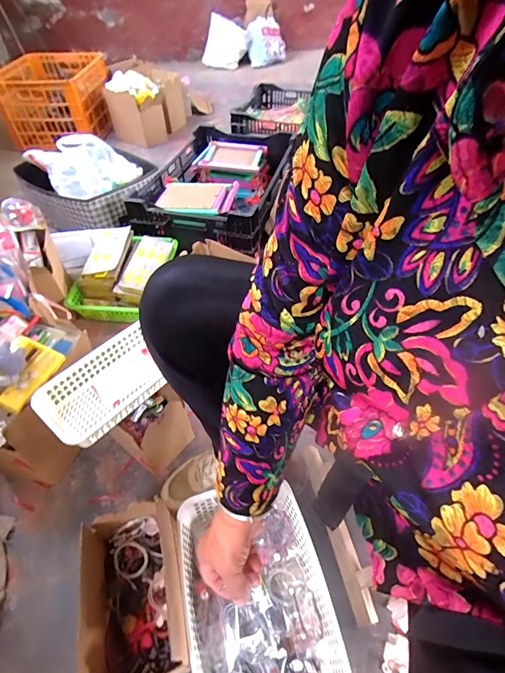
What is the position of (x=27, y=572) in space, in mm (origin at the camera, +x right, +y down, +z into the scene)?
(-382, 400, 625)

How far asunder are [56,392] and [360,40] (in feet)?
2.028

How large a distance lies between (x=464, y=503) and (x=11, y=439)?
638mm

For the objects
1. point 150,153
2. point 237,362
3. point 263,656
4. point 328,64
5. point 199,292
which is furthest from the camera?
point 150,153

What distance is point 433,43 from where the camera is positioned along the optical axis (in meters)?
0.152

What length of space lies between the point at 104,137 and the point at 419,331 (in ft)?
7.033

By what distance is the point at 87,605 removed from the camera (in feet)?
1.560

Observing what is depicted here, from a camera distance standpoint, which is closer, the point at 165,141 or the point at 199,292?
the point at 199,292

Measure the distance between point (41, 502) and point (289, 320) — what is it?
2.205 feet

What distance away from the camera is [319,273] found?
265 millimetres

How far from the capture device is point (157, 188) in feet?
4.093

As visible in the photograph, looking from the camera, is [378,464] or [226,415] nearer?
[378,464]

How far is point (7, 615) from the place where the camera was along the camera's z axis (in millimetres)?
590

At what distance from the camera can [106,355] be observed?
25.96 inches

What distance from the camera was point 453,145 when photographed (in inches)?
4.66

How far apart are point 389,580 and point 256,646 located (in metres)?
0.297

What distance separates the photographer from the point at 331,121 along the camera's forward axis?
0.203 meters

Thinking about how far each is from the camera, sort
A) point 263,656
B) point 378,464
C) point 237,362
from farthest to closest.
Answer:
point 263,656, point 237,362, point 378,464

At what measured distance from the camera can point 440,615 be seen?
11.07 inches

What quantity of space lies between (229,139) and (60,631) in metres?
1.521

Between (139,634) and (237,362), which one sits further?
(139,634)

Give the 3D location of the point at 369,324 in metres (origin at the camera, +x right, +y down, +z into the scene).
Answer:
(0.073, -0.007, 0.227)

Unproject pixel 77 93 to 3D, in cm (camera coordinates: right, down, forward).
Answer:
(-84.9, -117.4, 178.1)
